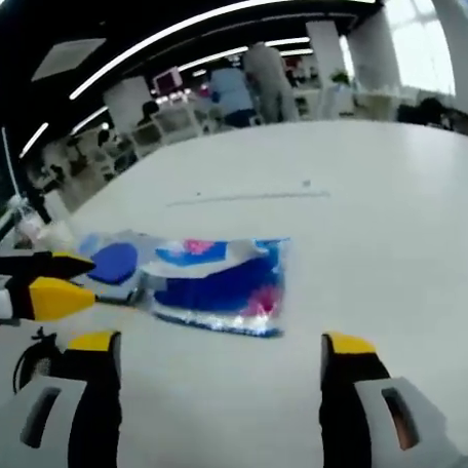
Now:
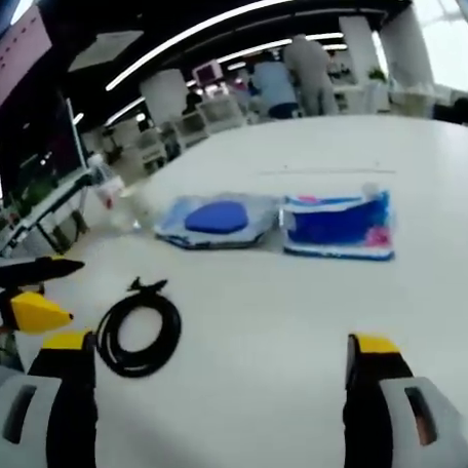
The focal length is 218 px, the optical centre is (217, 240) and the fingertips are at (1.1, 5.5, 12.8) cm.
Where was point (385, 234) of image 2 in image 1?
[273, 298]
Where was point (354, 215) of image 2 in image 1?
[228, 276]
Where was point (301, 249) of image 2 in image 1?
[168, 315]
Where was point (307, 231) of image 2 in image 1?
[176, 293]
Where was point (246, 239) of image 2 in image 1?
[121, 296]
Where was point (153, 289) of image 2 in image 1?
[51, 340]
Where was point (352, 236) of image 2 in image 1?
[229, 302]
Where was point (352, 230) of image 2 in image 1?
[229, 294]
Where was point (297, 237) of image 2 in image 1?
[165, 300]
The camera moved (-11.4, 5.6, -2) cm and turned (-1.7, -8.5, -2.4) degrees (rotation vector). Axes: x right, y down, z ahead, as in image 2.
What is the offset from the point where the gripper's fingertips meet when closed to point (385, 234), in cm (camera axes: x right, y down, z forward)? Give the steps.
Same point in image 1: (273, 298)
Lens distortion: too large to triangulate
Depth ≈ 19.1 cm
Right of the camera ≈ 18.7 cm
Down from the camera ≈ -0.6 cm
From the fingertips = (right, down, depth) − fingertips = (18.7, -0.6, 19.1) − (1.1, 5.5, 12.8) = (17.6, -6.1, 6.3) cm
Between the fingers? no
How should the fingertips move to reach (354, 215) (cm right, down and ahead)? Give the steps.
Same point in image 1: (228, 276)
Lens distortion: too large to triangulate
Depth ≈ 20.4 cm
Right of the camera ≈ 15.0 cm
Down from the camera ≈ -2.8 cm
From the fingertips = (right, down, depth) − fingertips = (15.0, -2.8, 20.4) − (1.1, 5.5, 12.8) = (13.9, -8.3, 7.6) cm
Between the fingers? no
